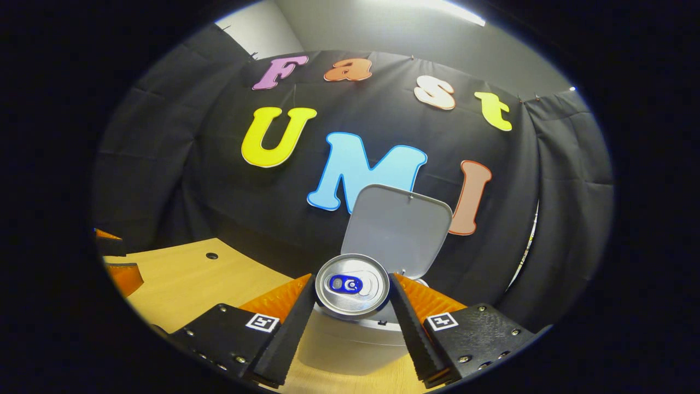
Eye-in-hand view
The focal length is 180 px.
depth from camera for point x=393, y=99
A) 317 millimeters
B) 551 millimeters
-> B
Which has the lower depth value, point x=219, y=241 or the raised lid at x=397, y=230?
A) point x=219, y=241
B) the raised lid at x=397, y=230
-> B
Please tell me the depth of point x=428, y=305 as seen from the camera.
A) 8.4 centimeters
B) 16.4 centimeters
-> A
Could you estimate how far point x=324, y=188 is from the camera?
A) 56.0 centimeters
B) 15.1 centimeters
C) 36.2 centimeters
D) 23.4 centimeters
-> A
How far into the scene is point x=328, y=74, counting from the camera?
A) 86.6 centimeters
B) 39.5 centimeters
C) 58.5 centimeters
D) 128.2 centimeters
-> C
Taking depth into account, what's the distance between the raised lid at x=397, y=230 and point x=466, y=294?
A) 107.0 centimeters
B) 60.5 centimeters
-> B
